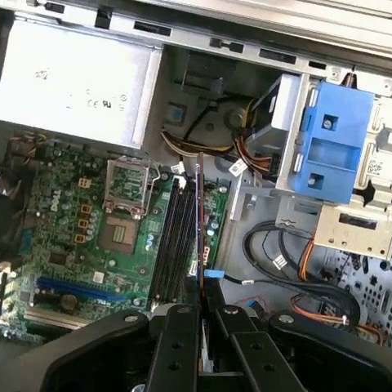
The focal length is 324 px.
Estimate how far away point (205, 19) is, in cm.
22.5
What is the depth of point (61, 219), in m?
0.39
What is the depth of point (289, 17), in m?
0.22
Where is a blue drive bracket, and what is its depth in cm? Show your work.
Position in the image: (334, 142)
Edge pixels: (316, 198), (343, 87)
Size in pixels = √((343 - 316)² + (198 - 87)²) = 114 px
Real size ≈ 8.2 cm
Depth = focal length × real size / size in pixels = 324 × 8.2 / 114 = 23.3 cm
